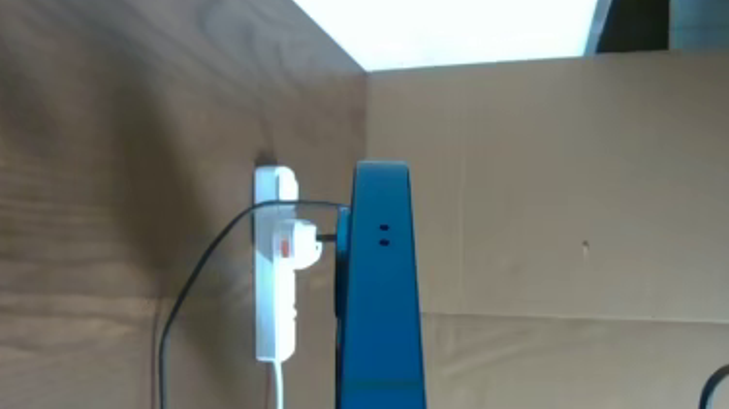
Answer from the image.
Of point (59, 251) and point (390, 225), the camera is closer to point (390, 225).
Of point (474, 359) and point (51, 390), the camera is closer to point (51, 390).
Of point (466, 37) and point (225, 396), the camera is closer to point (225, 396).
